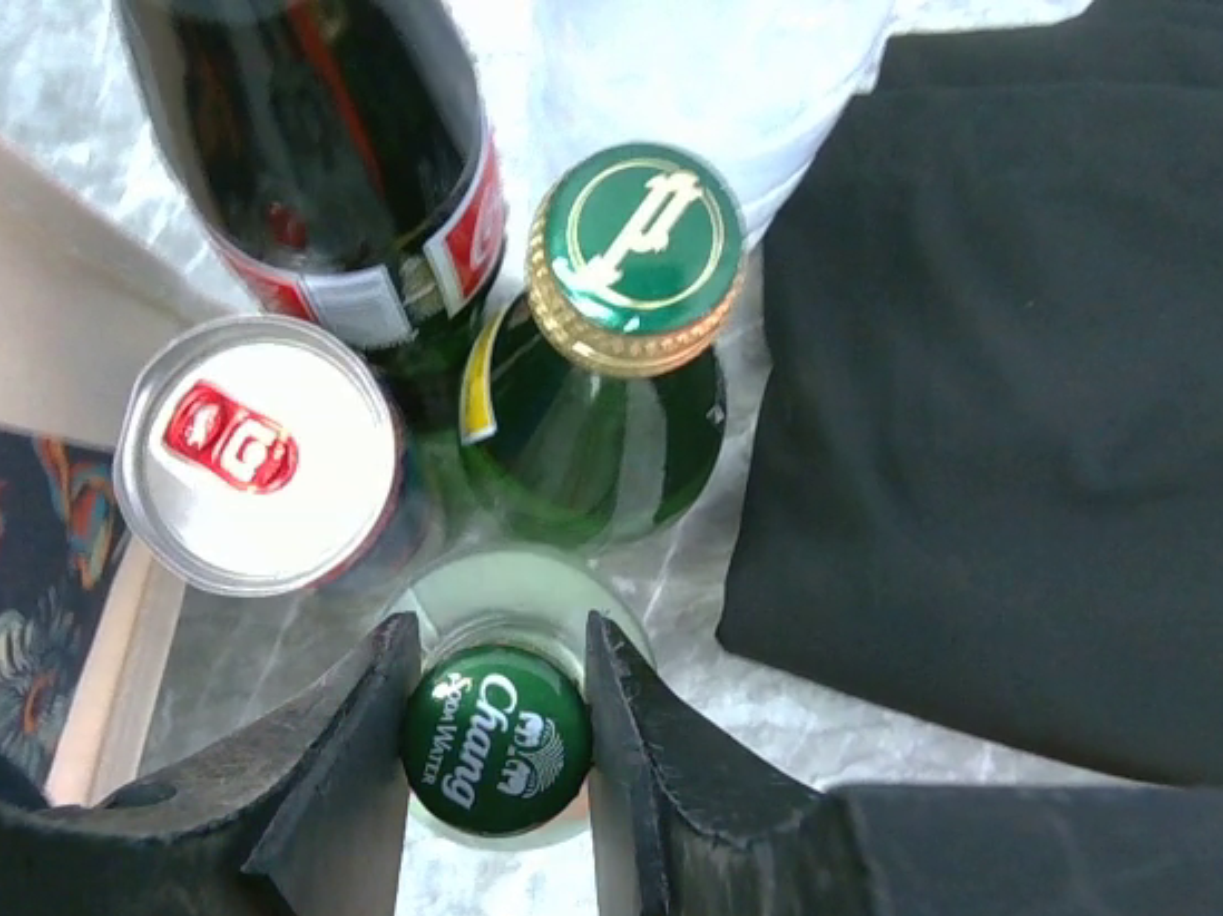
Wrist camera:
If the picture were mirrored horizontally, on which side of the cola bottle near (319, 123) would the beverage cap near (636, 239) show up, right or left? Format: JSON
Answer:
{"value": "left"}
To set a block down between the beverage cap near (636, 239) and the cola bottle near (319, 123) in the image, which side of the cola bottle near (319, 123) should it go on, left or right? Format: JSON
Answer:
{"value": "right"}
